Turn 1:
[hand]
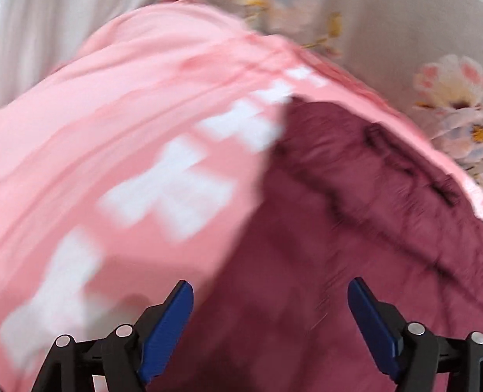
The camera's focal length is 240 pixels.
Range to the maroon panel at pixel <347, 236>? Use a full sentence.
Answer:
The distance from the camera to the maroon panel at pixel <347, 236> is 21.0 centimeters.
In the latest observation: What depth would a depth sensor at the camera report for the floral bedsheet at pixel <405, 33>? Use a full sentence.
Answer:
The floral bedsheet at pixel <405, 33> appears at a camera distance of 32.9 centimeters.
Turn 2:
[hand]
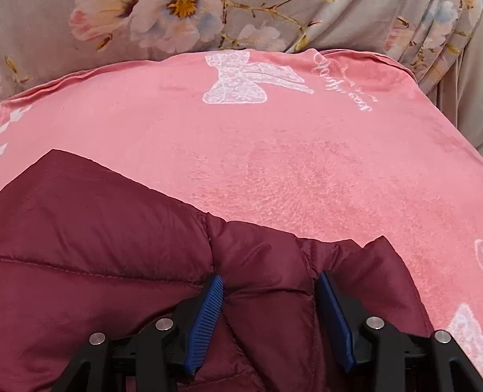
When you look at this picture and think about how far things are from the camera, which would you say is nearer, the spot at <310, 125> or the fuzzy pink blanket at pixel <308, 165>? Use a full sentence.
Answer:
Of the fuzzy pink blanket at pixel <308, 165> and the spot at <310, 125>, the one nearer the lens is the fuzzy pink blanket at pixel <308, 165>.
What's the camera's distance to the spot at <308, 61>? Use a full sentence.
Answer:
The estimated depth of the spot at <308, 61> from the camera is 51.7 centimeters.
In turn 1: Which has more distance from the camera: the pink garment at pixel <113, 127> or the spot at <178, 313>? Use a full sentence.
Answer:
Comparing how far the spot at <178, 313> and the pink garment at pixel <113, 127> are from the camera, the farther is the pink garment at pixel <113, 127>.
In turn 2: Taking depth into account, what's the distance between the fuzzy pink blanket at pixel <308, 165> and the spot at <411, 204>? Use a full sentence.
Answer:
Going straight from the fuzzy pink blanket at pixel <308, 165> to the spot at <411, 204> covers 12.8 centimeters.
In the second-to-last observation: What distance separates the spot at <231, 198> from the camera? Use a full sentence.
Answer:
The image puts the spot at <231, 198> at a depth of 22.0 centimeters.
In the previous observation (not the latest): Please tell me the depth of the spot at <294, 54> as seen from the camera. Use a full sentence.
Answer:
In camera coordinates, the spot at <294, 54> has a depth of 50.5 centimeters.
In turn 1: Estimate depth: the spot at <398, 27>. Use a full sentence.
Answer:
The image puts the spot at <398, 27> at a depth of 33.2 centimeters.
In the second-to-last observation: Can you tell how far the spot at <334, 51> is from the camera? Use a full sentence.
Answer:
The camera sees the spot at <334, 51> at a depth of 47.1 centimeters.
